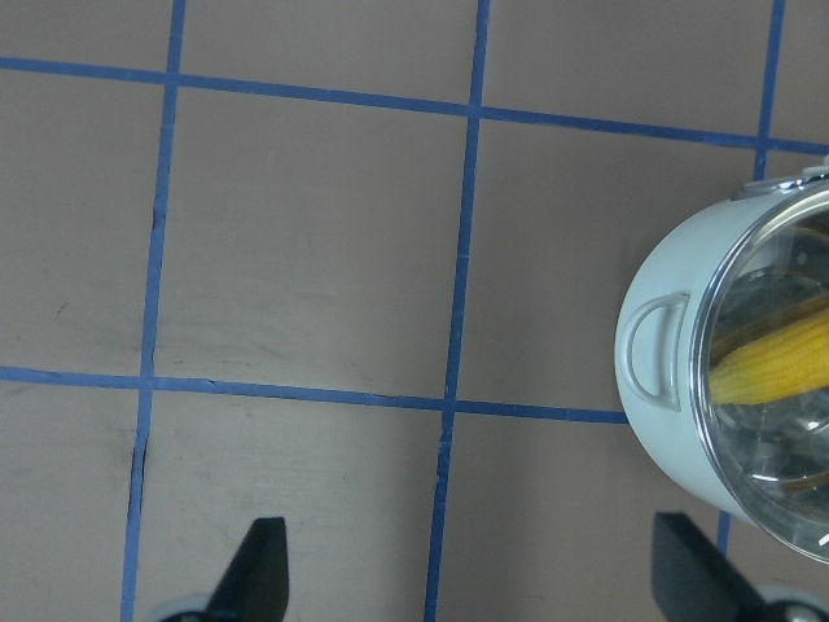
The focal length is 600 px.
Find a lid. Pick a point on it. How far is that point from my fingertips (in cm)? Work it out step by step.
Where the fingertips would meet: pixel (464, 528), depth ≈ 16.0 cm
Lid: pixel (760, 329), depth ≈ 44.8 cm
Forward = object depth - fingertip depth = 44.8 - 16.0 = 28.8 cm
Right of the fingertips ≈ 24.3 cm
Down from the fingertips ≈ -4.4 cm
Straight-line distance = √(forward² + right² + down²) = √(28.8² + 24.3² + (-4.4)²) = 37.9 cm
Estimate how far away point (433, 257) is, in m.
0.48
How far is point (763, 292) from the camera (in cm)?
45.7
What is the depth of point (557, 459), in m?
0.49
